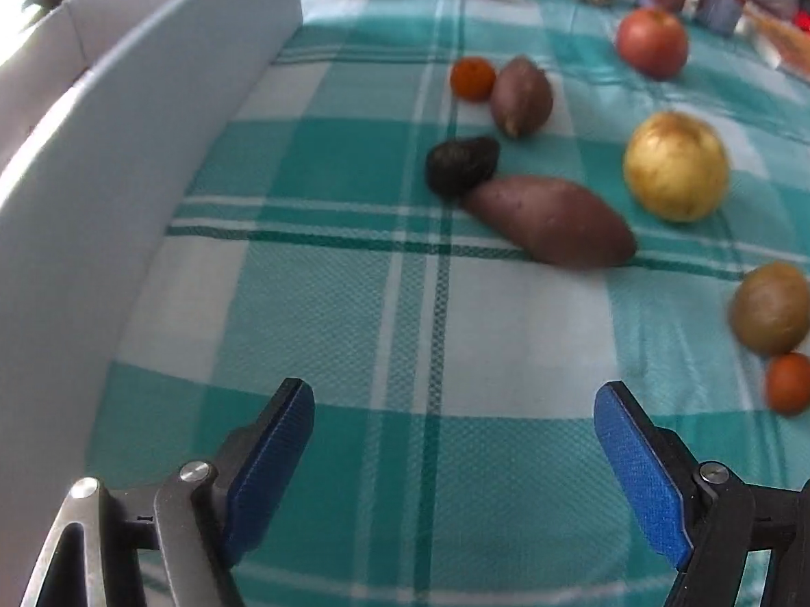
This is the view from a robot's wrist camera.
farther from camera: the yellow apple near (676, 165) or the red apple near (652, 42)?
Farther: the red apple
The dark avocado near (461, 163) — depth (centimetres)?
I'd say 20.3 cm.
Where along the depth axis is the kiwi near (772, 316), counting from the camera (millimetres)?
158 mm, roughly.
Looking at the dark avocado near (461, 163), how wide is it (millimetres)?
Looks like 37 mm.
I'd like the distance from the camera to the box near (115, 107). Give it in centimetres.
The box near (115, 107) sits about 13.8 cm away.
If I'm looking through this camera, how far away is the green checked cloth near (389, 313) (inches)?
Approximately 7.2 in.
